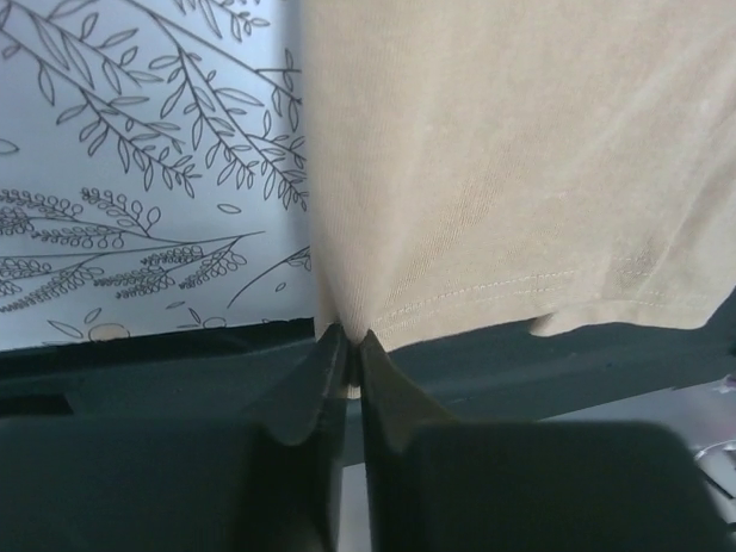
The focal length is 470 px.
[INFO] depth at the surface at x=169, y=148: 0.10 meters
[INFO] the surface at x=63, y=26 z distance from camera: 0.08 meters
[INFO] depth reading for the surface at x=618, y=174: 0.15 meters
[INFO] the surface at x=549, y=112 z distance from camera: 0.12 meters
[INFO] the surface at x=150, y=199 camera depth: 0.10 meters
